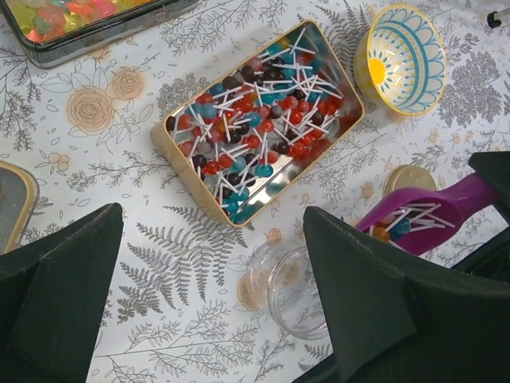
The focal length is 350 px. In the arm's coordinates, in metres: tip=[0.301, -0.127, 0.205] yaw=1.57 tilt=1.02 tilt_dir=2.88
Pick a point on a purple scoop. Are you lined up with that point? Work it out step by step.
Purple scoop: at (470, 194)
Where the gripper would land if it went straight down: (134, 205)
Error right in the picture ~ 0.239 m
Error up in the picture ~ 0.011 m
Picture right, in the arm's axes = (cos(yaw), sin(yaw)) = (cos(1.57), sin(1.57)) = (0.001, 1.000)
Picture up, in the arm's axes = (-sin(yaw), cos(yaw)) = (-1.000, 0.001)
Move = error right * picture right + error up * picture up = 0.239 * (0.001, 1.000) + 0.011 * (-1.000, 0.001) = (-0.011, 0.239) m
New position = tip + move = (0.301, -0.127) + (-0.011, 0.239) = (0.290, 0.112) m
Length of the move = sqrt((-0.011)**2 + 0.239**2) = 0.239 m
Lined up (within 0.02 m)? 0.239 >= 0.02, so no
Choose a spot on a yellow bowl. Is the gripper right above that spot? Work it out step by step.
Yellow bowl: at (399, 57)
Where the gripper would land if it went straight down: (134, 205)
Error right in the picture ~ 0.310 m
Error up in the picture ~ 0.181 m
Picture right, in the arm's axes = (cos(yaw), sin(yaw)) = (cos(1.57), sin(1.57)) = (0.001, 1.000)
Picture up, in the arm's axes = (-sin(yaw), cos(yaw)) = (-1.000, 0.001)
Move = error right * picture right + error up * picture up = 0.310 * (0.001, 1.000) + 0.181 * (-1.000, 0.001) = (-0.181, 0.310) m
New position = tip + move = (0.301, -0.127) + (-0.181, 0.310) = (0.120, 0.183) m
Length of the move = sqrt((-0.181)**2 + 0.310**2) = 0.359 m
Lined up (within 0.02 m)? 0.359 >= 0.02, so no
